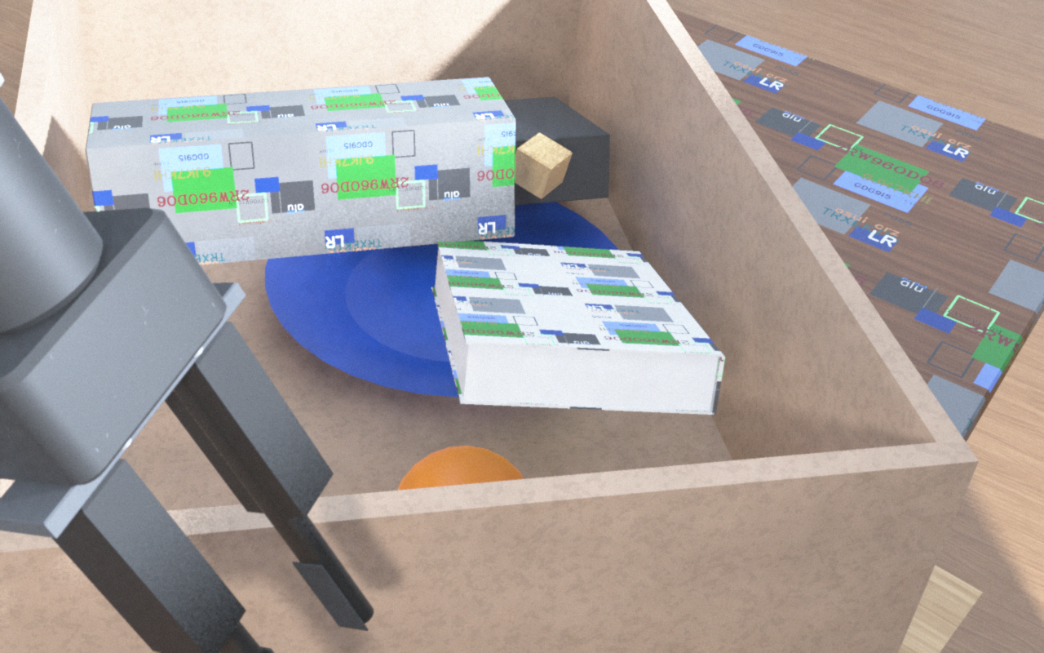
(1) Check the photo: how much farther is the block at column 541, row 165 than the book at column 570, row 330? [cm] Number only.
Solution: 23.1
(2) Measured from the camera, is the spot at pixel column 815, row 603 farther than the box at column 312, row 166? (yes/no)
Solution: no
(3) Find the real distance, not the image one, between the book at column 570, row 330 and the box at column 312, row 166. [cm] Number only.
Solution: 18.1
(4) Could you work out the distance between the spot at pixel column 331, row 424 and the block at column 541, row 165? [cm] Number only.
Solution: 21.2
(5) In this photo, does the spot at pixel column 331, row 424 lie less than 40 centimeters from the point the shot was taken from? (yes/no)
Solution: no
(6) The spot at pixel column 18, row 544 and the spot at pixel column 1009, row 247: which is further from the camera?
Solution: spot at pixel column 1009, row 247
(7) Which lies at the greater depth: the spot at pixel column 1013, row 529 or the spot at pixel column 737, row 259?
Solution: spot at pixel column 1013, row 529
